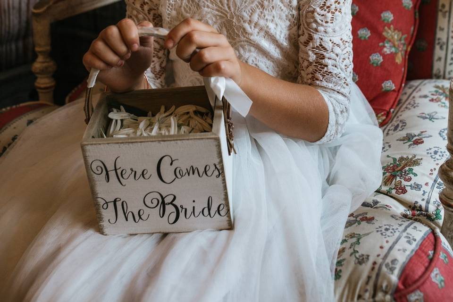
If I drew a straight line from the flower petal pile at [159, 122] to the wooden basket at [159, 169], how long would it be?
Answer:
6.6 cm
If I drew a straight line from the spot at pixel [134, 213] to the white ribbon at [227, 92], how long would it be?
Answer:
16.1 cm
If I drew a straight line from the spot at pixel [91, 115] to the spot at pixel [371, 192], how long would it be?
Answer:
34.8 cm
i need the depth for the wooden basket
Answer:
78.5 cm
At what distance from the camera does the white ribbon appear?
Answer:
80.5 cm
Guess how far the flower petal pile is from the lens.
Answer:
82.9 cm
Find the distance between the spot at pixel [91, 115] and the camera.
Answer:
84.0 cm
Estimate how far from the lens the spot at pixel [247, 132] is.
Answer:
93.2 cm
